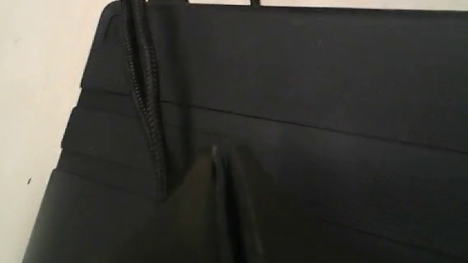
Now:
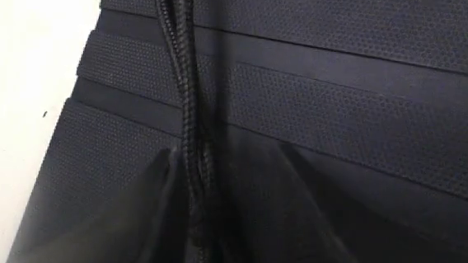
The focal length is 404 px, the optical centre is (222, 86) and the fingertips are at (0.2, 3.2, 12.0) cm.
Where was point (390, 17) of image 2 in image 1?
[316, 94]
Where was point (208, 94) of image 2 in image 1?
[177, 160]
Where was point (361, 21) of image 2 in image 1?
[294, 96]
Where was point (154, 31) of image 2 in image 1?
[128, 107]
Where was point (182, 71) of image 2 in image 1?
[152, 140]
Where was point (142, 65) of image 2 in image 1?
[119, 137]
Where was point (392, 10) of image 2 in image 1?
[318, 88]
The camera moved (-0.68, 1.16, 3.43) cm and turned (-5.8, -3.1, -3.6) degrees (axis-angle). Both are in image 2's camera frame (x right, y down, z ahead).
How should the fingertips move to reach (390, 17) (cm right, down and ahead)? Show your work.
In image 1: (316, 94)
Lens distortion: small
With the camera's turn undone = (316, 94) rotated by (5.8, 3.1, 3.6) degrees = (340, 60)
Disparity in x = 340 - 390 = -50 px
Pixels from centre = 340 - 222 = 118 px
Depth = (focal length * move right - pixels from centre * move ahead) / disparity = (404 * (-0.68) - 118 * 3.43) / (-50) = (-274.72 - 404.74) / (-50) = -679.46 / (-50) = 13.6 cm
Right of the camera = (x - centre x) * depth / focal length = (390 - 222) * 13.6 / 404 = 5.7 cm
Down from the camera = (y - centre y) * depth / focal length = (17 - 86) * 13.6 / 404 = -2.3 cm
Offset = (right, down, depth) - fingertips = (5.7, -2.3, 13.6) - (0.2, 3.2, 12.0) = (5.5, -5.5, 1.6) cm
Would the fingertips close on that exact spot? no
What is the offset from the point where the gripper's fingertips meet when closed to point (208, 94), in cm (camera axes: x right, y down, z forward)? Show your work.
In image 1: (177, 160)
Lens distortion: small
With the camera's turn undone = (177, 160) rotated by (5.8, 3.1, 3.6) degrees = (196, 116)
Disparity in y = 116 - 94 = 22 px
Pixels from centre = 116 - 86 = 30 px
Depth = (focal length * move down - pixels from centre * move ahead) / disparity = (404 * 1.16 - 30 * 3.43) / 22 = (468.64 - 102.9) / 22 = 365.74 / 22 = 16.6 cm
Right of the camera = (x - centre x) * depth / focal length = (208 - 222) * 16.6 / 404 = -0.6 cm
Down from the camera = (y - centre y) * depth / focal length = (94 - 86) * 16.6 / 404 = 0.3 cm
Offset = (right, down, depth) - fingertips = (-0.6, 0.3, 16.6) - (0.2, 3.2, 12.0) = (-0.8, -2.9, 4.6) cm
Would the fingertips close on that exact spot? no
